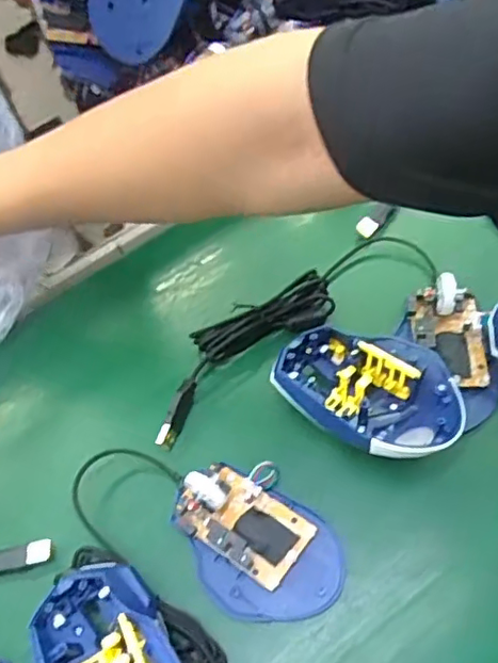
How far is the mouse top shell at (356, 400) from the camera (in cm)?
38.7
